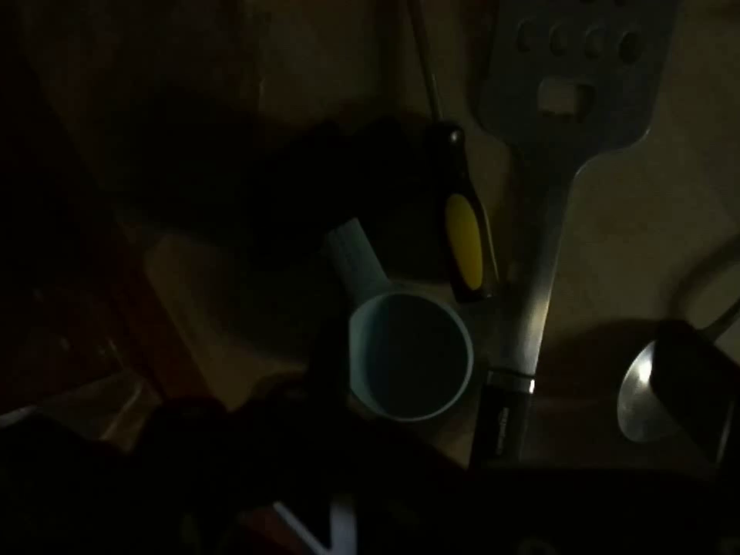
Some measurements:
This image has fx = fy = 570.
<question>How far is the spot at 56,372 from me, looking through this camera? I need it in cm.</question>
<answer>About 20.2 centimeters.</answer>
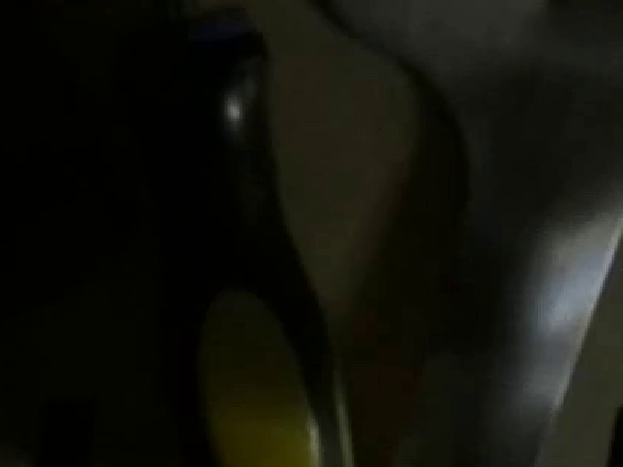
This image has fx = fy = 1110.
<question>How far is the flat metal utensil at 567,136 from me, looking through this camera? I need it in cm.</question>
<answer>About 17.9 centimeters.</answer>
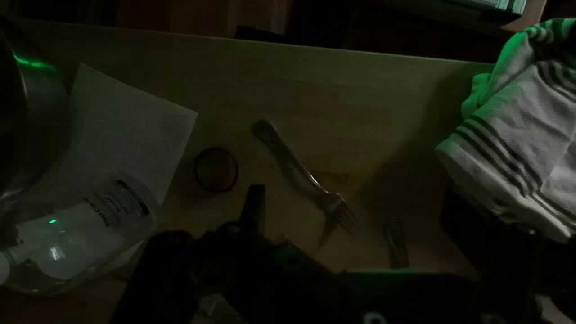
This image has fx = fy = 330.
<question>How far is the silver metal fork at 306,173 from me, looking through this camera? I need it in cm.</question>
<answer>About 44.3 centimeters.</answer>
